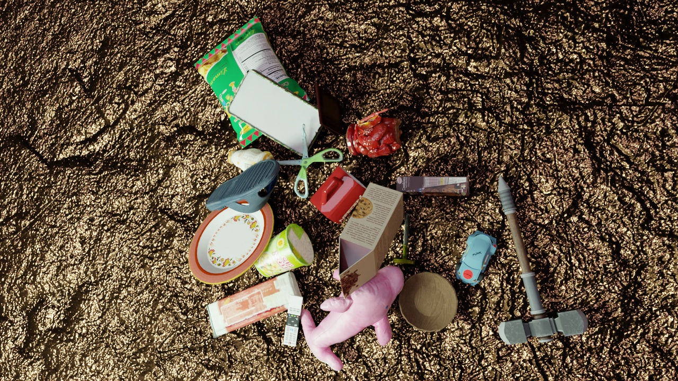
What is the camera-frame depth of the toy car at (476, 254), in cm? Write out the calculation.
Edges: (486, 234), (464, 283)
Actual span across the line of sight: about 10.7 cm
Span in pixels = sqrt((486 - 464)^2 + (283 - 234)^2) = 54 px
Focal length: about 490 px
Depth = focal length * actual span / span in pixels = 490 * 10.7 / 54 = 97.1 cm
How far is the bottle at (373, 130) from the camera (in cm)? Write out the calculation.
Edges: (346, 133), (400, 133)
Actual span across the line of sight: about 11.5 cm
Span in pixels = 400 - 346 = 54 px
Depth = focal length * actual span / span in pixels = 490 * 11.5 / 54 = 104.4 cm
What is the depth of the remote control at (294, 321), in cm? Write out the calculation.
Edges: (296, 295), (289, 346)
Actual span across the line of sight: about 11.1 cm
Span in pixels = sqrt((296 - 289)^2 + (346 - 295)^2) = 51 px
Depth = focal length * actual span / span in pixels = 490 * 11.1 / 51 = 106.6 cm
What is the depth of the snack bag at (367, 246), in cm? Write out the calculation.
Edges: (394, 189), (343, 294)
Actual span across the line of sight: about 22.2 cm
Span in pixels = sqrt((394 - 343)^2 + (294 - 189)^2) = 117 px
Depth = focal length * actual span / span in pixels = 490 * 22.2 / 117 = 93.0 cm
